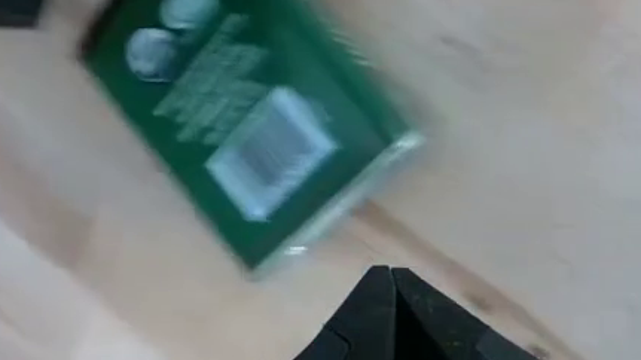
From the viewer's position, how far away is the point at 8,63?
189 millimetres

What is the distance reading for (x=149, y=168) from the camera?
17.1 centimetres

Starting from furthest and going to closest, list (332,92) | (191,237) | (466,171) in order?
(191,237) → (466,171) → (332,92)

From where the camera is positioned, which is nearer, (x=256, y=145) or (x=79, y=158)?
(x=256, y=145)

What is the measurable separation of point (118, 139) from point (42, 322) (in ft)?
0.301

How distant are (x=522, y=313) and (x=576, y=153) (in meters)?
0.046

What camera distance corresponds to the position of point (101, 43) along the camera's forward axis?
132 millimetres

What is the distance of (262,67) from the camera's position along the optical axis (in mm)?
114

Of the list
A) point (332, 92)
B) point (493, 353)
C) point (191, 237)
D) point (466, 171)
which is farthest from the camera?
point (191, 237)

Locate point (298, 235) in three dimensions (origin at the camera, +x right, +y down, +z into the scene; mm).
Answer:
(-5, 14, 116)

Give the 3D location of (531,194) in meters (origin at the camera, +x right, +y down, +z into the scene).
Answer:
(0.056, 0.004, 0.124)

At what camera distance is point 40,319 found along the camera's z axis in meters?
0.204

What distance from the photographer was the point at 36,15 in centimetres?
12.8

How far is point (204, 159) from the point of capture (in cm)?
12.3

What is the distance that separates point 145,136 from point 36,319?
4.98 inches

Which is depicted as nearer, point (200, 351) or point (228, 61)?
point (228, 61)

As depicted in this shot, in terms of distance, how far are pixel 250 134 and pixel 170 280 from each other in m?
0.083

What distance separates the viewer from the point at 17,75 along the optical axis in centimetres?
18.8

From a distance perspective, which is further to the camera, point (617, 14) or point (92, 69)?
point (92, 69)

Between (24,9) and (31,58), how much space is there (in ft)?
0.224

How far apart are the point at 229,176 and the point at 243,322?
0.066 m

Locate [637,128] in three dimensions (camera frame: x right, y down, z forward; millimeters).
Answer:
(77, -13, 113)

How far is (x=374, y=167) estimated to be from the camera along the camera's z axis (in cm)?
10.7
